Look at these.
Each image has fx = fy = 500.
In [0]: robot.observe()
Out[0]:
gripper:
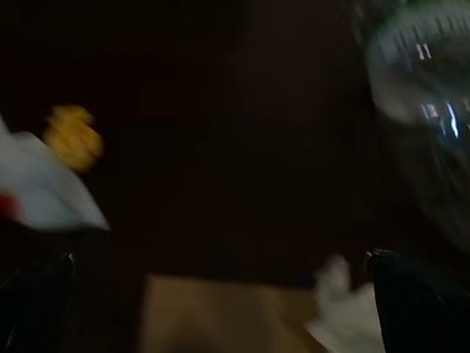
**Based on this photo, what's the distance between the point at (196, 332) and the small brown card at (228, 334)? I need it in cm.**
1.5 centimeters

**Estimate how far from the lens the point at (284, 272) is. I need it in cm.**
26.0 centimeters

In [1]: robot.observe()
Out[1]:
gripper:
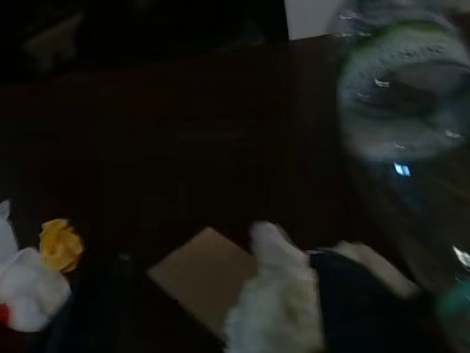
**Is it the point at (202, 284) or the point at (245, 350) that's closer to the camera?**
The point at (245, 350)

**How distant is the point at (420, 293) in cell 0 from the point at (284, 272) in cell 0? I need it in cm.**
17.3 centimeters

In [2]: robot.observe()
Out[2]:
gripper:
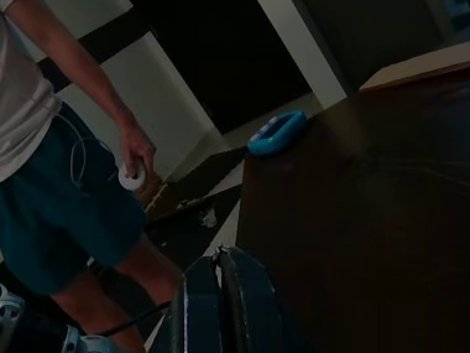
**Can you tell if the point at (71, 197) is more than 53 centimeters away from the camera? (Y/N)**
Y

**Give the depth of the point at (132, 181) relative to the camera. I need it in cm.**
121.6 centimeters

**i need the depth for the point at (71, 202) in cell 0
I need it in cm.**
25.5 centimeters

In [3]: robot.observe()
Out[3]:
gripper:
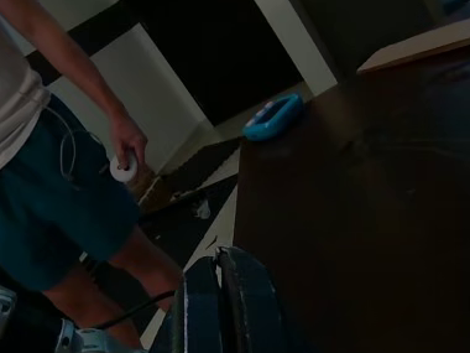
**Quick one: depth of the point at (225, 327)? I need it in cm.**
7.8 centimeters

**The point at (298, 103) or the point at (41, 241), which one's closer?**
The point at (298, 103)

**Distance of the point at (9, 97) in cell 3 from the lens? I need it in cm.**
106.0 centimeters

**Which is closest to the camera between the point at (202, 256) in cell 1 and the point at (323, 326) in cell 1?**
The point at (323, 326) in cell 1

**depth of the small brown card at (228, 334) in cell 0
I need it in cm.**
22.9 centimeters

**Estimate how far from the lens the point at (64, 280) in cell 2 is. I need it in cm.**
120.1 centimeters

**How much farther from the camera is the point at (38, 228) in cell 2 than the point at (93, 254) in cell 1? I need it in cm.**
80.5 centimeters

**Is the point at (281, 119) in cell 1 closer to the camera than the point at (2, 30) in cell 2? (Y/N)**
Y

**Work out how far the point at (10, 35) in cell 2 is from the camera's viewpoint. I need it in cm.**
110.8 centimeters

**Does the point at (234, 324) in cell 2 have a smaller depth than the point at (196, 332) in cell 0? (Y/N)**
Y

